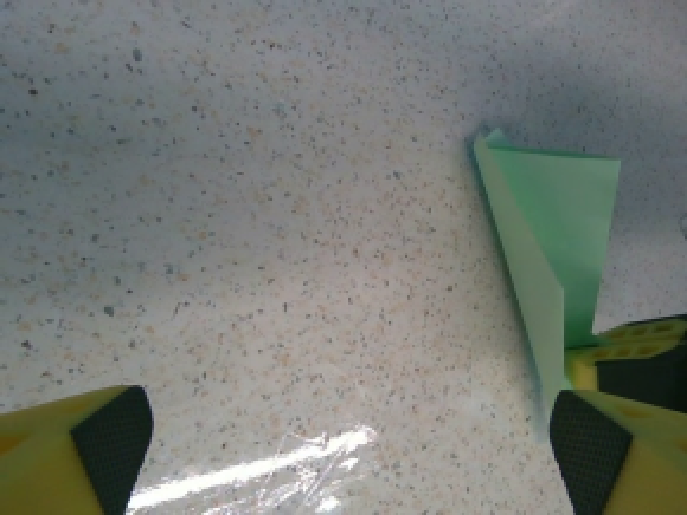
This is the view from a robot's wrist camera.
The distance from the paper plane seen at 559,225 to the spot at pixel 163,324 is 249 mm.
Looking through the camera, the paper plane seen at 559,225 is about 278 mm away.
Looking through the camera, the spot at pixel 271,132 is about 199 mm away.
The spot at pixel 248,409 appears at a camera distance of 186 mm.
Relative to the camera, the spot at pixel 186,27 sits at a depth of 182 mm.
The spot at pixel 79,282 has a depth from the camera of 157 mm.
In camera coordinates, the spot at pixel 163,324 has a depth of 171 mm.
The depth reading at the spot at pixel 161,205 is 173 mm.
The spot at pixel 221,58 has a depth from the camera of 189 mm.
